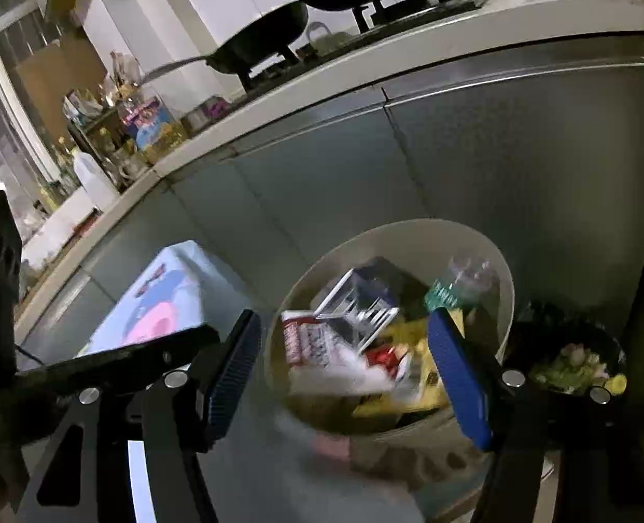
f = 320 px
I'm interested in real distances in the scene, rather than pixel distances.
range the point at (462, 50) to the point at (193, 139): 0.613 m
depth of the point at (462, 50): 0.266 m
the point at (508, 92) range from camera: 0.282 m
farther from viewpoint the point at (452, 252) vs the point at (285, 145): The point at (285, 145)
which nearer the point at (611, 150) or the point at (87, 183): The point at (611, 150)
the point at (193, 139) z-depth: 0.672 m
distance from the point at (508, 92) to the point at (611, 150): 0.152 m
